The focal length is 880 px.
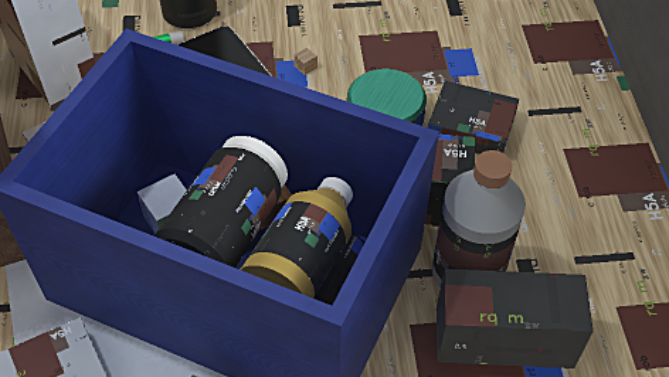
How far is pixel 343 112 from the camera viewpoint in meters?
0.738

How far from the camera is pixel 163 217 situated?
825 millimetres

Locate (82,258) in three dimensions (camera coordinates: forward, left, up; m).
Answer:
(0.711, 0.205, -0.057)

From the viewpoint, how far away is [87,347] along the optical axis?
755 mm

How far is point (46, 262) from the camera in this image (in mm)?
751

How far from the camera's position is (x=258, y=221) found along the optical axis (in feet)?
2.404

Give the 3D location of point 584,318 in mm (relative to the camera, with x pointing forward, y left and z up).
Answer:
(732, -210, -109)

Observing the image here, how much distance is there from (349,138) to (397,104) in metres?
0.185

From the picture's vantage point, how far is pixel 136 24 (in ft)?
3.462

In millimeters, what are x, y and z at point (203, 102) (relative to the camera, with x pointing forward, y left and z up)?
(810, 120, 78)

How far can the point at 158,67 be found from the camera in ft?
2.623

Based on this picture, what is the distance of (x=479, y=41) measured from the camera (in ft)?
3.419

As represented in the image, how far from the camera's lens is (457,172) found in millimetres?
830
